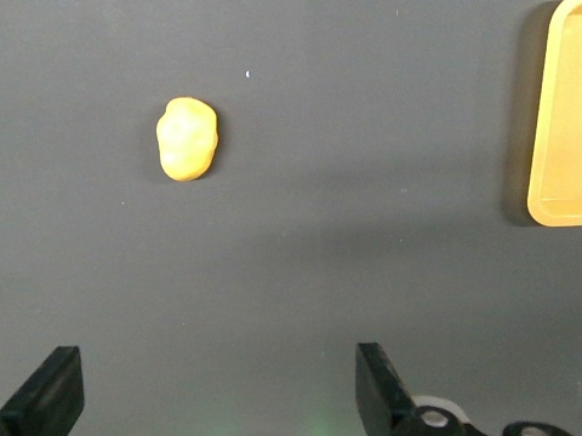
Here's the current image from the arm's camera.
Query: What move in the gripper's own frame would carry the fingertips to the potato seen at (x=188, y=141)? In centimetres, please.
Result: 5.7 centimeters to the left, 9.3 centimeters up, 35.4 centimeters forward.
